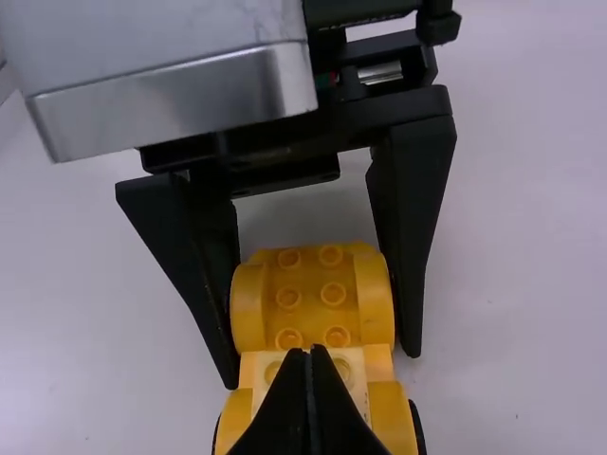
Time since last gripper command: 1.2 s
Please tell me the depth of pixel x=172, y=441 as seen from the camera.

The estimated depth of pixel x=172, y=441 from the camera is 13 cm.

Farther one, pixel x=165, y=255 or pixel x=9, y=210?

Given pixel x=165, y=255 and pixel x=9, y=210, the farther one from the lens is pixel x=9, y=210.

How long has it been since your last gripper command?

It has been 1.2 seconds since my last gripper command.

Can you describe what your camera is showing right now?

A black and grey gripper is positioned around a studded yellow-orange toy piece on a plain pale surface, with a dark pointed shape at the bottom of the view.

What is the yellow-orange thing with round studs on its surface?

A toy building block piece

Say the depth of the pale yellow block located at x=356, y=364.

The pale yellow block located at x=356, y=364 appears at a camera distance of 11 cm.

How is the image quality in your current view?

The picture is a little soft, but the main objects are clear enough to make out.

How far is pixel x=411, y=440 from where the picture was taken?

The distance from the camera to pixel x=411, y=440 comes out to 10 cm.

